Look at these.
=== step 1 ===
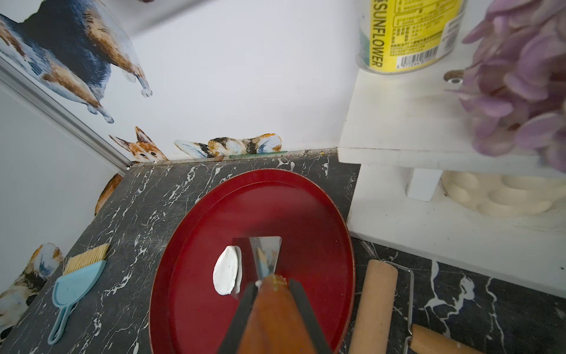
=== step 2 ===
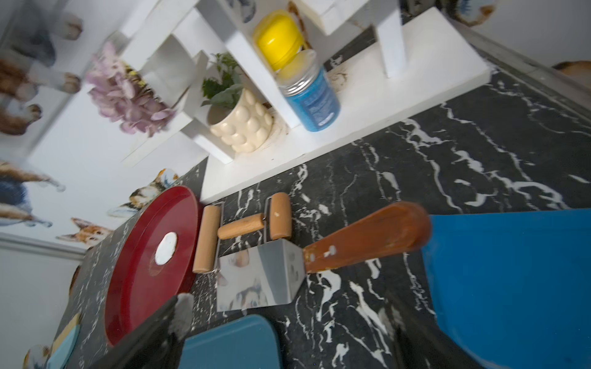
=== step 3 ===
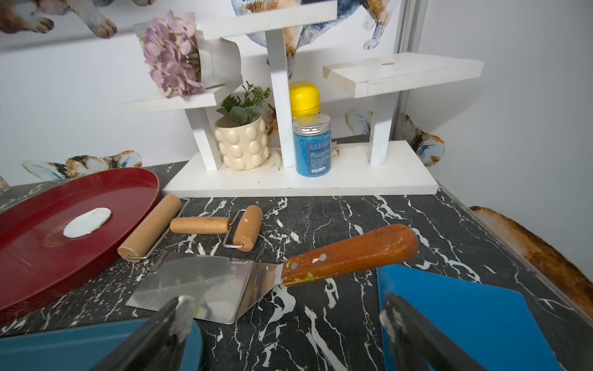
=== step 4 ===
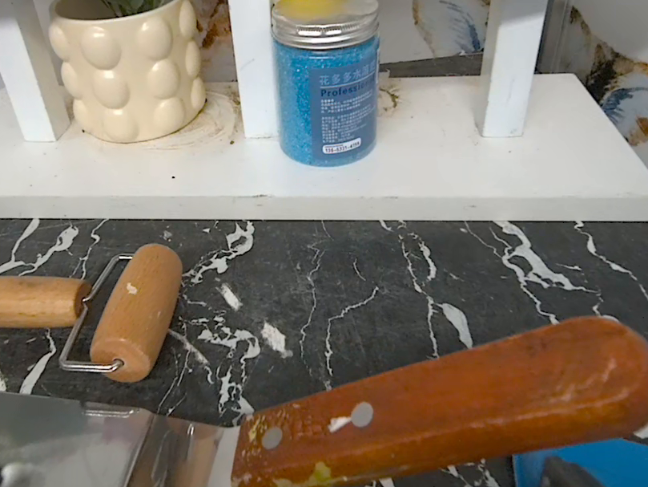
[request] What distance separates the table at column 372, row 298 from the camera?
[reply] That's 27.6 cm.
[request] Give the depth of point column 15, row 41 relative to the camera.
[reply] Its depth is about 31.8 cm.
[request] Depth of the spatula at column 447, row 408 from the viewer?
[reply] 13.9 cm, roughly.
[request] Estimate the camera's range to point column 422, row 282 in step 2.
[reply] 18.7 cm, roughly.
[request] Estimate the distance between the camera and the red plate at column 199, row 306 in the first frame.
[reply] About 29.2 cm.
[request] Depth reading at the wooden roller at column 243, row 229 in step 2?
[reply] 31.1 cm from the camera.
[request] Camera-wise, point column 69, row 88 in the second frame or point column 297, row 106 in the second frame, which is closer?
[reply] That would be point column 297, row 106 in the second frame.
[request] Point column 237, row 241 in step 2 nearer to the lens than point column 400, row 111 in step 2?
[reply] No.
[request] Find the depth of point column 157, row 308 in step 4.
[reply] 24.0 cm, roughly.
